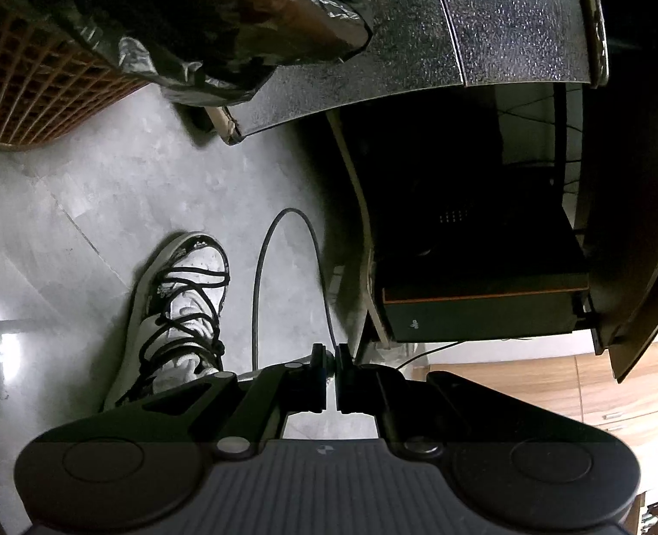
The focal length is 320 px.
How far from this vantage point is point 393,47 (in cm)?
24.6

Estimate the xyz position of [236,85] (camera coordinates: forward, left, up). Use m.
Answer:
(0.116, 0.039, 0.077)

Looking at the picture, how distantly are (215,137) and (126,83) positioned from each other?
11.68 inches

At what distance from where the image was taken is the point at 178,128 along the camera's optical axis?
13.59 inches

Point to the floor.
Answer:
(6, 350)

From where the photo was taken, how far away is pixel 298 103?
1.022ft

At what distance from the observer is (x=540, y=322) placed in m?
0.589

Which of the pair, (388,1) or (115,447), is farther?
(388,1)

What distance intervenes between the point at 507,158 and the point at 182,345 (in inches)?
33.94

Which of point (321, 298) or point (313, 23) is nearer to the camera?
point (313, 23)

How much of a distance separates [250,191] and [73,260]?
0.310m

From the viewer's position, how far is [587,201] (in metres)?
0.711

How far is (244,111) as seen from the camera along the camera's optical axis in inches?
12.96

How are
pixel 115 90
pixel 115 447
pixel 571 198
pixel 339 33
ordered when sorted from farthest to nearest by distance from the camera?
pixel 571 198 > pixel 115 90 > pixel 339 33 > pixel 115 447

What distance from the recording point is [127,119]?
272 mm

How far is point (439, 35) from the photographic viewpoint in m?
0.223

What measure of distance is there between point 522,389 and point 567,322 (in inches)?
47.09

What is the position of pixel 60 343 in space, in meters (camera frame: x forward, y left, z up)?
(0.198, 0.231, -0.064)
